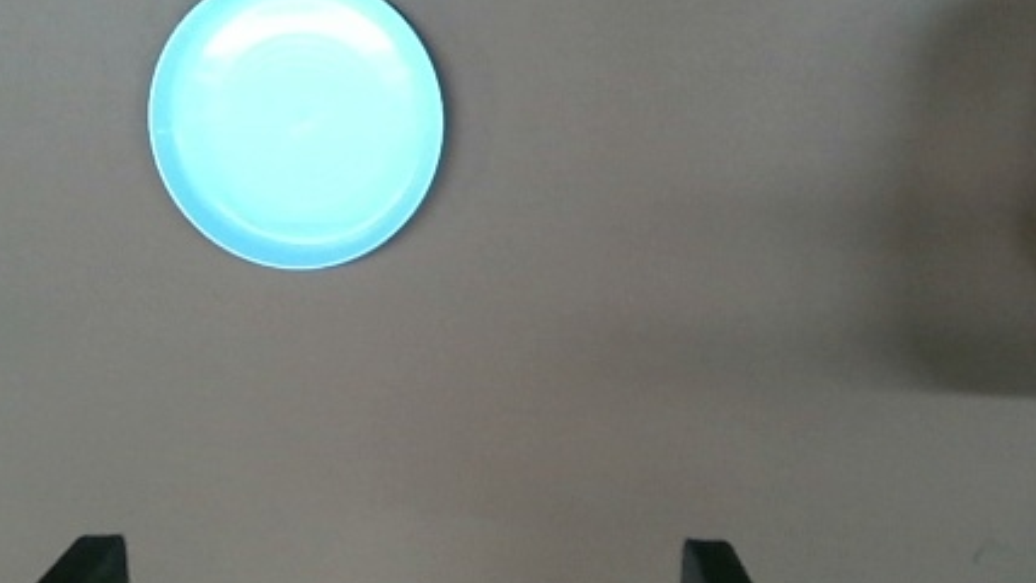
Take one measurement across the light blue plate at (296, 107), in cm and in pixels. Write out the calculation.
Real span: about 18.3 cm
Edge pixels: (151, 118), (441, 118)
Span in pixels = 441 - 151 = 290 px
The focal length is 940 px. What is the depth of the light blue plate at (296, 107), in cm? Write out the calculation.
Depth = focal length * real span / span in pixels = 940 * 18.3 / 290 = 59.3 cm
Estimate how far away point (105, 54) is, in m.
0.597
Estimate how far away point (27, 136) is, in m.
0.609
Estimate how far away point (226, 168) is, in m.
0.600
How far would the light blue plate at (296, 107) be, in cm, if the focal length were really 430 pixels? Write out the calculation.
Depth = focal length * real span / span in pixels = 430 * 18.3 / 290 = 27.1 cm
